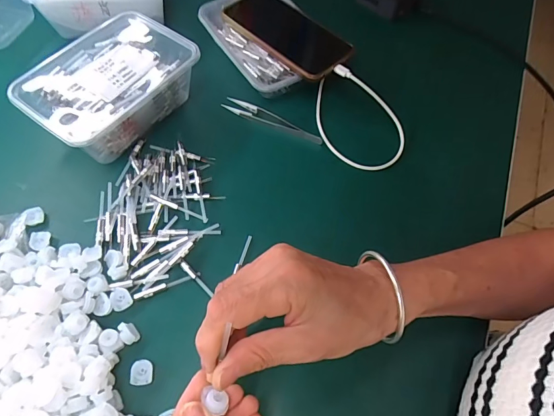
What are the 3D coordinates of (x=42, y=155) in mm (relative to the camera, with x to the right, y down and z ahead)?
(-257, -57, 425)

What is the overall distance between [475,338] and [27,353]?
358mm

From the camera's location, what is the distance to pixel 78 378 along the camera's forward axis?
0.289 meters

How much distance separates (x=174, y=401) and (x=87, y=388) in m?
0.065

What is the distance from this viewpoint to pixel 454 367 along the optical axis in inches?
12.51

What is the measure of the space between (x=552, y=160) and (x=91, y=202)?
1.628m

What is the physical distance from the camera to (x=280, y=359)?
0.221m

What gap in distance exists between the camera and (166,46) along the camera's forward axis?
0.427 m

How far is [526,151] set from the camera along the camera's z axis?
148.1 cm

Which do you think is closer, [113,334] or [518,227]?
[113,334]

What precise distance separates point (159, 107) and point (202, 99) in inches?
2.41

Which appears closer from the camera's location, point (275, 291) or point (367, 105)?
point (275, 291)

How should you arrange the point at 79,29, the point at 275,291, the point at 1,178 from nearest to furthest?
the point at 275,291 → the point at 1,178 → the point at 79,29

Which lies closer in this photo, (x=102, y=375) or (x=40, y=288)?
(x=102, y=375)

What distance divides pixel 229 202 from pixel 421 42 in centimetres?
37.5

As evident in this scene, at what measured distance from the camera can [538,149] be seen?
1.483 m

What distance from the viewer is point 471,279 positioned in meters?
0.280

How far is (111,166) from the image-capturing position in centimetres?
41.9

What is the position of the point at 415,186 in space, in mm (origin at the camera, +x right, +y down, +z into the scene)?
(149, -23, 414)

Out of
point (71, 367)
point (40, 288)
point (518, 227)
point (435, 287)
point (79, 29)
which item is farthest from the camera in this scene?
point (518, 227)

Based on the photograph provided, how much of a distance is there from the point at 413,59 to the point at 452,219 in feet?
0.919

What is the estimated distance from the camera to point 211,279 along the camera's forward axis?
35.6 centimetres

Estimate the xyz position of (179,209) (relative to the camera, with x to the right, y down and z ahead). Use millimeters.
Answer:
(-96, 2, 382)
